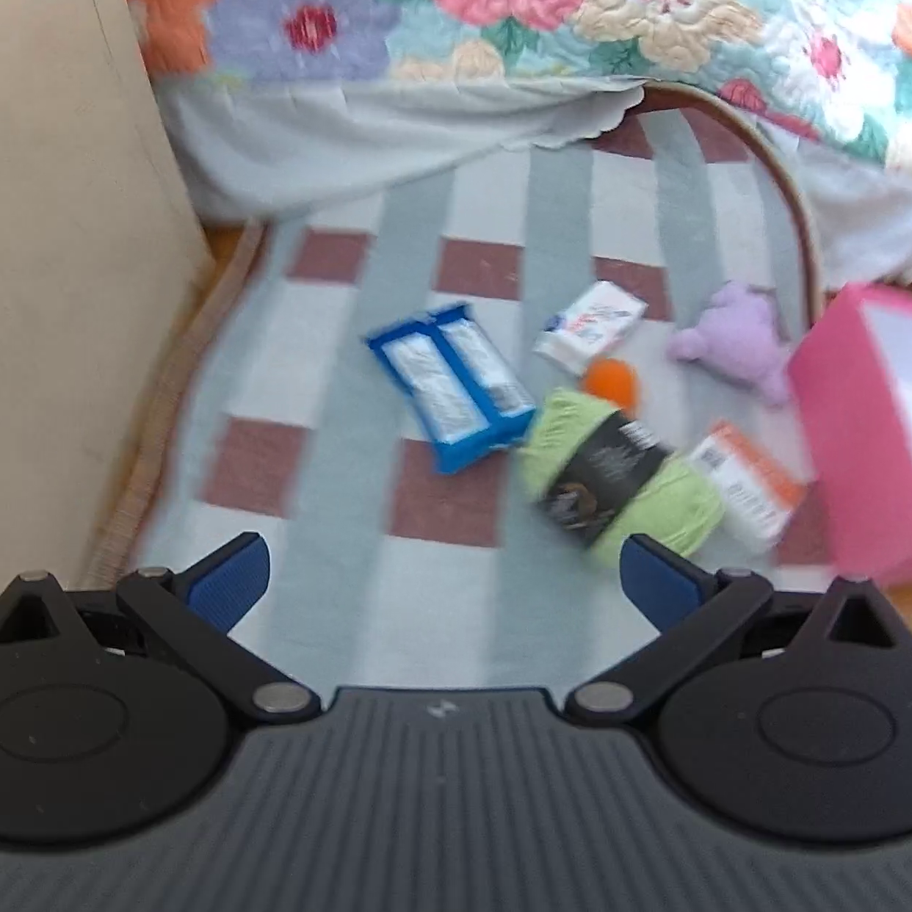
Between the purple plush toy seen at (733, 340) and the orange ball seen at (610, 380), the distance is 4.7 inches.
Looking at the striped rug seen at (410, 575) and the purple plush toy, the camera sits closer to the striped rug.
